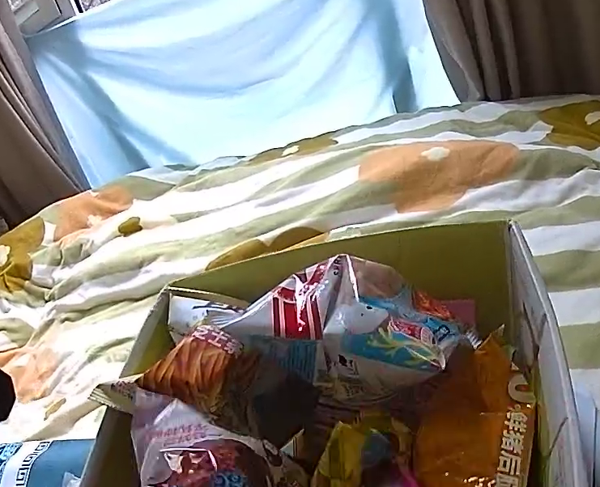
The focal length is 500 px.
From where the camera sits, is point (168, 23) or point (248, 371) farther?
point (168, 23)

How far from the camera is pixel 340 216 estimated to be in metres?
0.885

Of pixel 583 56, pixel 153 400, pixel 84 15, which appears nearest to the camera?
pixel 153 400

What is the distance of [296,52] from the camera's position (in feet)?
4.466

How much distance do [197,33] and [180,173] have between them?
16.54 inches

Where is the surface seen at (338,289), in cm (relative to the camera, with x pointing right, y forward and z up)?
(1.8, 23.4, -2.2)

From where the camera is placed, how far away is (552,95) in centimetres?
119.2

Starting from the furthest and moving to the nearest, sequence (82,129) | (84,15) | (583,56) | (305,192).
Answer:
(82,129) > (84,15) > (583,56) > (305,192)

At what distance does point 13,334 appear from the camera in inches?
42.63

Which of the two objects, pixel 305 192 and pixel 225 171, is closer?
pixel 305 192

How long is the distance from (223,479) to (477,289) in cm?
20.3

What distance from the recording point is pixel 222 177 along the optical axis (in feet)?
3.873

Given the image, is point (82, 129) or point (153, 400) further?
point (82, 129)

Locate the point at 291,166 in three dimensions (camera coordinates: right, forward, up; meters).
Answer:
(-0.022, 1.083, 0.170)

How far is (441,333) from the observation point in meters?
0.222

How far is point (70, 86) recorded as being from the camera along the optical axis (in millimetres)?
1483

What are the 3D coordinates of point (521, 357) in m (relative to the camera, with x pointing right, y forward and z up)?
(0.123, 0.251, -0.061)

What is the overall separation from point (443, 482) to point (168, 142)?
153.7cm

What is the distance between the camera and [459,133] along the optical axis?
1.022 metres

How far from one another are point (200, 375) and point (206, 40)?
133.4 cm

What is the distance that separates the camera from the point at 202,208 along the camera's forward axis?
1.117m

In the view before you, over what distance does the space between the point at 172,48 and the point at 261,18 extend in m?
0.279

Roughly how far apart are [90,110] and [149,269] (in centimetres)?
84.4
